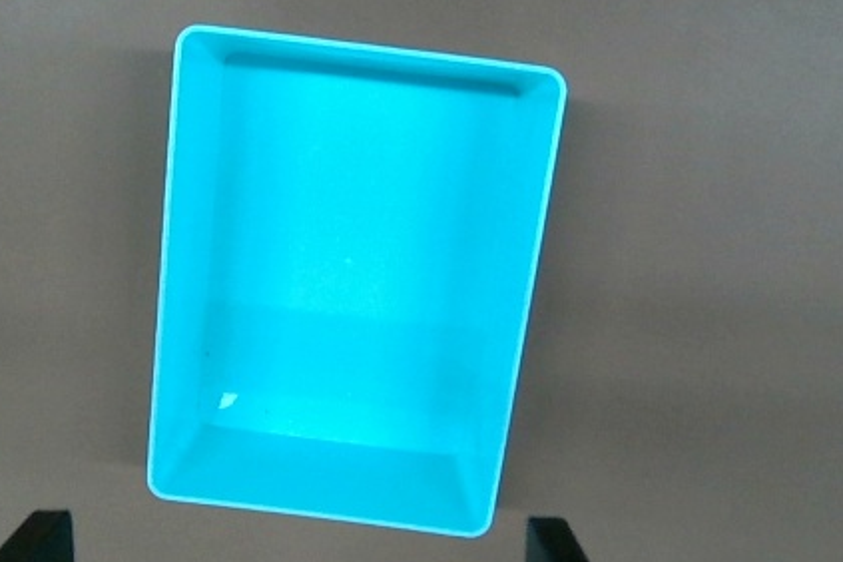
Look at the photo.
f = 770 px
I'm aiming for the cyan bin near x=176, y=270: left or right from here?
left
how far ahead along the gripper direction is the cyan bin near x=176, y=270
14.2 inches
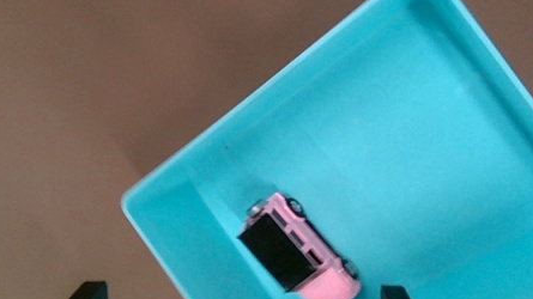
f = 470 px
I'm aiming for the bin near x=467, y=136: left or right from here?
right
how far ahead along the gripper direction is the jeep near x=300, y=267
9.4 inches
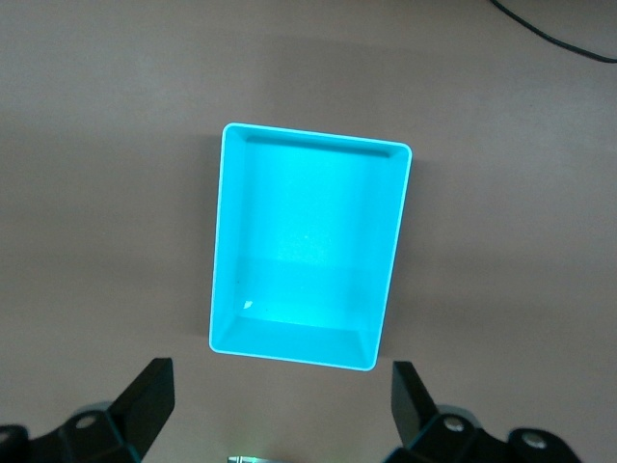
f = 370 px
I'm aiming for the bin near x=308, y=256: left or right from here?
right
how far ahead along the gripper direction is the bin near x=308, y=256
17.1 inches
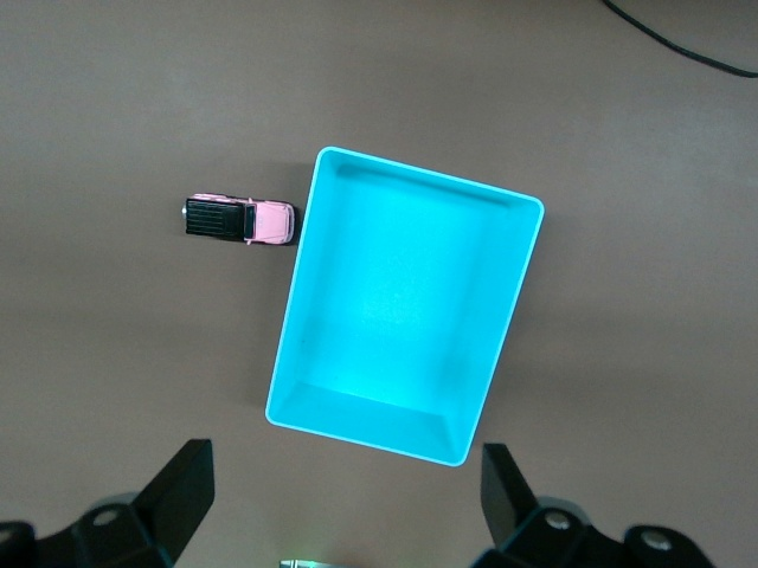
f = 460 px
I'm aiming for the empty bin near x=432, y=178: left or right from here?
right
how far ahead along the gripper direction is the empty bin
13.9 inches
